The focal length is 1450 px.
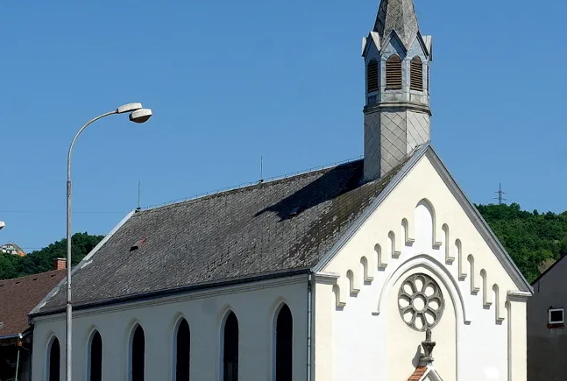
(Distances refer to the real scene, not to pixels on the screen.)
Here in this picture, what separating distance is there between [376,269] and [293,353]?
13.9 ft

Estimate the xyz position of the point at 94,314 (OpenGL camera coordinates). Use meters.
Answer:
(-7.41, -4.89, -57.25)

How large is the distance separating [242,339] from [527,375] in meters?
15.3

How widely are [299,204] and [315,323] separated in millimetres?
7257

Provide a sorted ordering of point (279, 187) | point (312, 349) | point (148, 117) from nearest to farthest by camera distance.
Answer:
1. point (148, 117)
2. point (312, 349)
3. point (279, 187)

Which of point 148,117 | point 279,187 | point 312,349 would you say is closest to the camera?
point 148,117

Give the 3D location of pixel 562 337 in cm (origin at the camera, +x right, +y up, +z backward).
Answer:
(1199, -633, -6167)

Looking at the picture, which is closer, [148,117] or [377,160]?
[148,117]

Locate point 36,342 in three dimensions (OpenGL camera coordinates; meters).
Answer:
(-10.15, -6.24, -60.16)

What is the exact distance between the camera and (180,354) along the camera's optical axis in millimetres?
53090

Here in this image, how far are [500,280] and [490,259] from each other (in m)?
0.89

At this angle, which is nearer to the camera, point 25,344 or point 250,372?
point 250,372

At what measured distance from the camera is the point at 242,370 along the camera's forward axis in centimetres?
4961

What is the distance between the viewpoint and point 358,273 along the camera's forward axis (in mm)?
48523

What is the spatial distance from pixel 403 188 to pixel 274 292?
5.87m

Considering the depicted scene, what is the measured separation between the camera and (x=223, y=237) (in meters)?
54.4

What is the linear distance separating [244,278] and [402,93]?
8.70 metres

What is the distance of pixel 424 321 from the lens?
50496 mm

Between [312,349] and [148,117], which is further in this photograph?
[312,349]

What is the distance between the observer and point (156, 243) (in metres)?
59.0

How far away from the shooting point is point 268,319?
48.9 m

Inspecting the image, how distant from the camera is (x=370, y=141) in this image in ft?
169

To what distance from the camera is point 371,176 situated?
51275 millimetres
